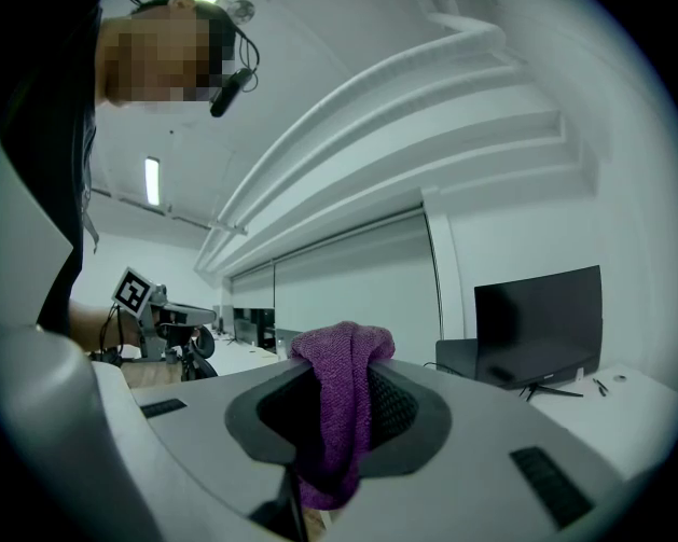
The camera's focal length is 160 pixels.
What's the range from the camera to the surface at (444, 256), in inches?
27 inches.

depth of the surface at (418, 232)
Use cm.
98 centimeters.

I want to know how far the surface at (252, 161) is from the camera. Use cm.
202 centimeters.

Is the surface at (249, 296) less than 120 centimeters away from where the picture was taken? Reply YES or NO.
NO.

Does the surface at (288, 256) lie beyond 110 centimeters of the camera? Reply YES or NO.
YES.

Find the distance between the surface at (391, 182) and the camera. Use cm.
93 centimeters.

